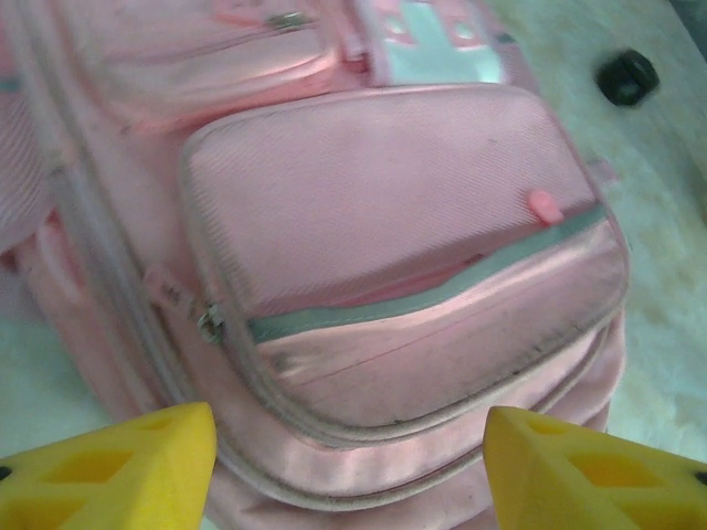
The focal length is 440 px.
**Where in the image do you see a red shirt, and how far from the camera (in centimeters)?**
No red shirt visible.

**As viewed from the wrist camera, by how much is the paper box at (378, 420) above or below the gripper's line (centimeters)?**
No paper box visible.

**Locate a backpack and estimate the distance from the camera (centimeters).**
(387, 221), 18 cm

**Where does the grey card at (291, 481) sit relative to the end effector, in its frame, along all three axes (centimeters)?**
Not in frame.

